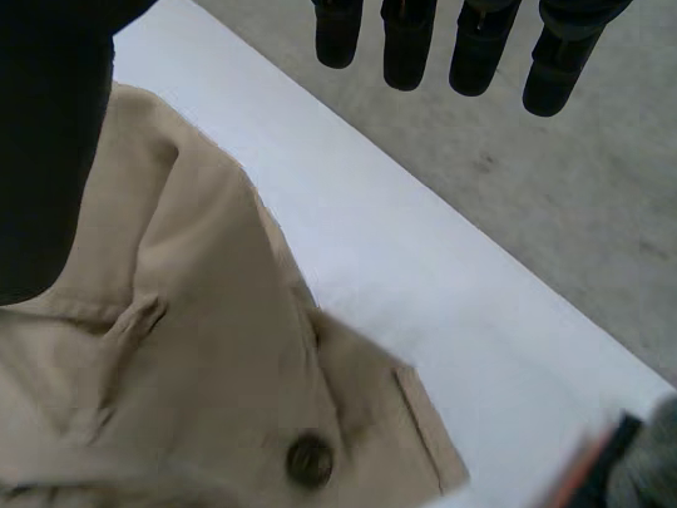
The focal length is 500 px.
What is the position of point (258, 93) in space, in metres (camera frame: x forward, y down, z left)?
(0.643, -0.209, 0.104)

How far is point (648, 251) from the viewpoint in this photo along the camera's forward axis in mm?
574

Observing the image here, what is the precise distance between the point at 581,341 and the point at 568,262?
104 mm

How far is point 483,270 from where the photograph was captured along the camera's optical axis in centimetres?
57.8

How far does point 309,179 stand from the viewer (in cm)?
54.1

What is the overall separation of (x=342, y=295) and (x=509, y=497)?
19.6cm

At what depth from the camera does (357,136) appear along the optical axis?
2.252 ft

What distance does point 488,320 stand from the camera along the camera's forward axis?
1.653 feet

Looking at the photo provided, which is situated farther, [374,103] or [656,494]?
[374,103]

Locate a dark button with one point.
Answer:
(309,459)

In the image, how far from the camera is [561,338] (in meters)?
0.550

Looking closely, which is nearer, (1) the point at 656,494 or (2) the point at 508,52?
(1) the point at 656,494

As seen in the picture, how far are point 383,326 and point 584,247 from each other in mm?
324

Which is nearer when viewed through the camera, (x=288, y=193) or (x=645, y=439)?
(x=645, y=439)

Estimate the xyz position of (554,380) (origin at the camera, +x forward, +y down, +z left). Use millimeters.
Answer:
(482, 122, -208)

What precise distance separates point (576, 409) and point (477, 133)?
341mm

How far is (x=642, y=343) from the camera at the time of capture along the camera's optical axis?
607mm

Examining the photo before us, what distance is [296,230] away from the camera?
46.6cm
